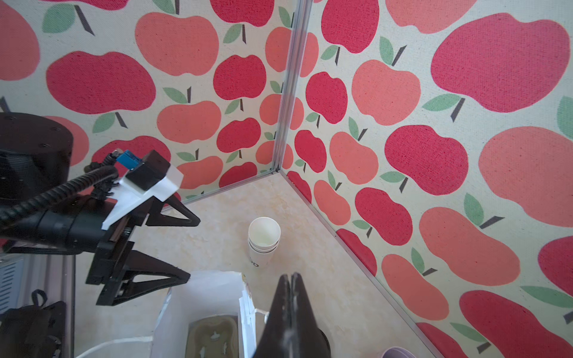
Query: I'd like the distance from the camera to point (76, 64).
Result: 418 mm from the camera.
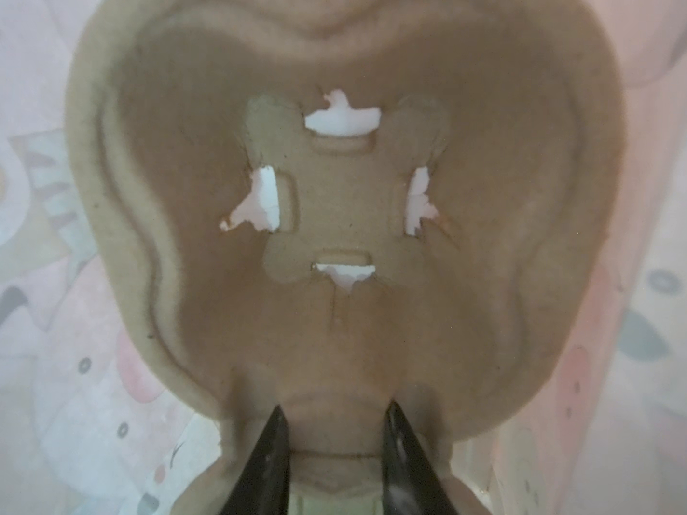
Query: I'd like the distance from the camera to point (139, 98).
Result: 67 mm from the camera.
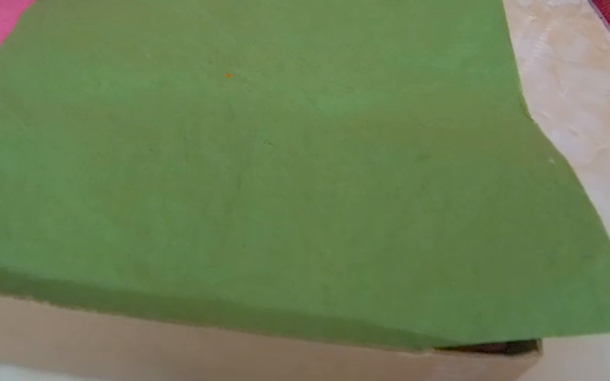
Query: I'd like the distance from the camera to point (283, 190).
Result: 164 mm from the camera.
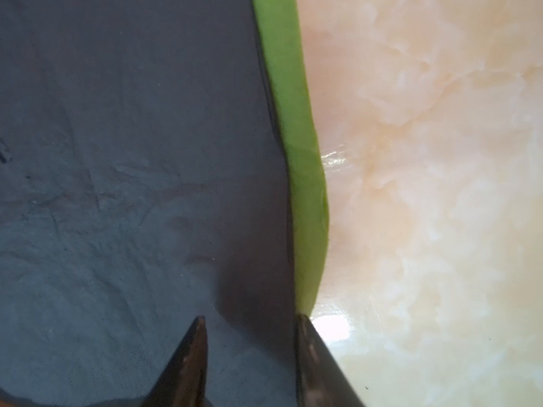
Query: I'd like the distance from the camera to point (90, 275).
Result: 113 mm from the camera.
